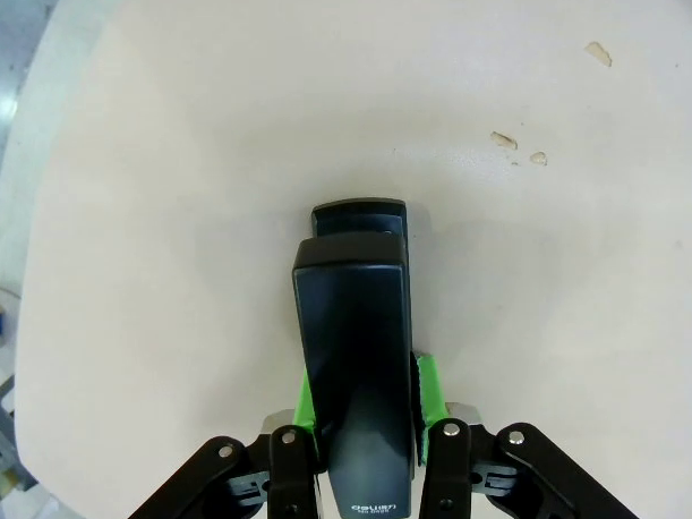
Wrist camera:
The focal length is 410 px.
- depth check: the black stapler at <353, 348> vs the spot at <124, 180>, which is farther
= spot at <124, 180>
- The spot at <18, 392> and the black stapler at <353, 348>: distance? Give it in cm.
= 22.2
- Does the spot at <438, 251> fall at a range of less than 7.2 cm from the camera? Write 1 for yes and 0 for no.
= 0
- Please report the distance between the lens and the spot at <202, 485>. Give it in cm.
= 8.3
